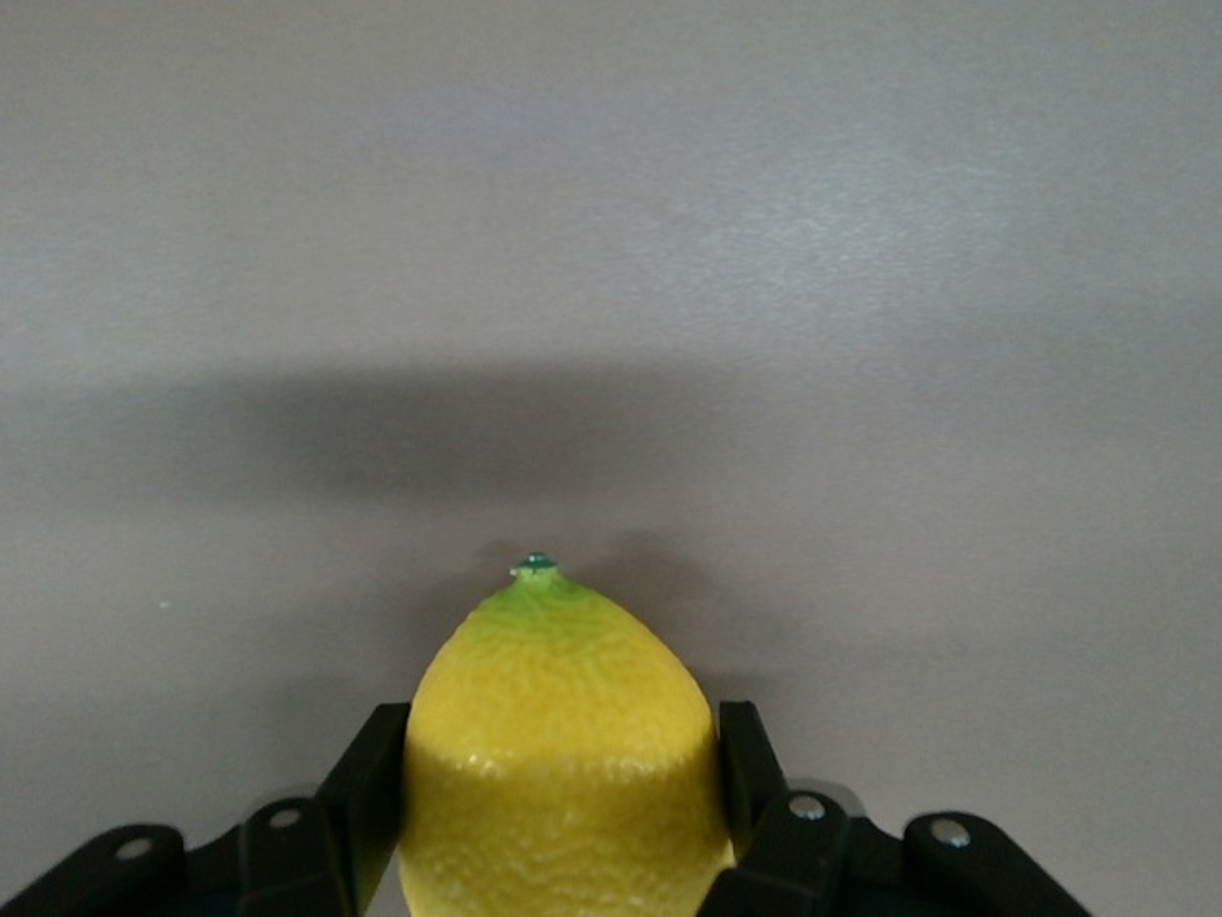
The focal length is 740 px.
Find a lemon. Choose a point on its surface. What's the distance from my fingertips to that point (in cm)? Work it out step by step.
Where the fingertips would meet: pixel (567, 730), depth ≈ 16.4 cm
Lemon: pixel (562, 784), depth ≈ 11.5 cm
Ahead = object depth - fingertip depth = 11.5 - 16.4 = -4.9 cm
Right of the fingertips ≈ 0.2 cm
Down from the fingertips ≈ -0.9 cm
Straight-line distance = √(ahead² + right² + down²) = √((-4.9)² + 0.2² + (-0.9)²) = 5.0 cm
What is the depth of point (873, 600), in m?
0.168
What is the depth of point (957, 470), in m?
0.163
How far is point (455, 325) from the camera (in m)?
0.160
